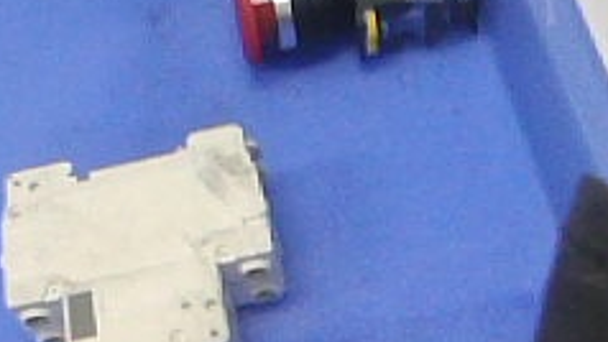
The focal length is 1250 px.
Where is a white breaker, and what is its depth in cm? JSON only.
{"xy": [129, 261], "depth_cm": 34.7}
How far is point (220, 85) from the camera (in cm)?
41.7
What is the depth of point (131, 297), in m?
0.340
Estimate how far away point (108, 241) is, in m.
0.351
